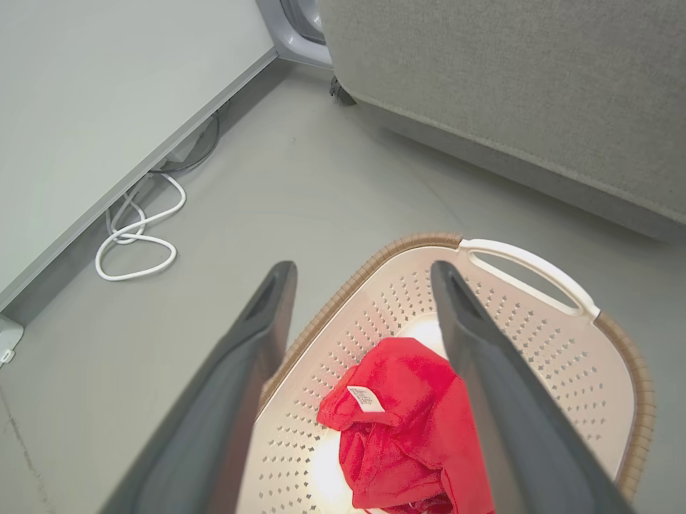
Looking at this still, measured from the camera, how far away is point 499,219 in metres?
0.460

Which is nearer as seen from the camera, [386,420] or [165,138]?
[386,420]

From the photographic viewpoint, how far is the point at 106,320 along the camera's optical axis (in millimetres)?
554

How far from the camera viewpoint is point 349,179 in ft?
1.850

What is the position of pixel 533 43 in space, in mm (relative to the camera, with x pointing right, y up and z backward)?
(153, 173, -259)

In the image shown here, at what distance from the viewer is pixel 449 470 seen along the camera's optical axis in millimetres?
280

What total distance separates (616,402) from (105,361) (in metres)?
0.605

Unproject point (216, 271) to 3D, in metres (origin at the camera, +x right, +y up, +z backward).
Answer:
(-0.187, -0.022, -0.545)

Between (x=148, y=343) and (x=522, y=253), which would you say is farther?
(x=148, y=343)

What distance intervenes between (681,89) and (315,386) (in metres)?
0.372

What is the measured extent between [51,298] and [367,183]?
1.825ft

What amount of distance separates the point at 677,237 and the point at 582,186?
0.102 m

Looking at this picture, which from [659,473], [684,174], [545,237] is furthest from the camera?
[545,237]

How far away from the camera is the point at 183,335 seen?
0.508m

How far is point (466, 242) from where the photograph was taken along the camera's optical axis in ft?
0.952

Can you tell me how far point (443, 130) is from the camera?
41.4 cm

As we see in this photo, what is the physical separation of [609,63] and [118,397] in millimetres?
647

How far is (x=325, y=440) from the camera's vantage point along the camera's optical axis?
0.376 metres

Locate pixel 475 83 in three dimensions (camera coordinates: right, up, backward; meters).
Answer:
(0.130, 0.170, -0.324)

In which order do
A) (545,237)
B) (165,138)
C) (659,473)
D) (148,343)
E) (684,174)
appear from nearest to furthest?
(684,174)
(659,473)
(545,237)
(148,343)
(165,138)

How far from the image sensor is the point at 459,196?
1.622 ft

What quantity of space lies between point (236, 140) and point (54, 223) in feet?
1.031
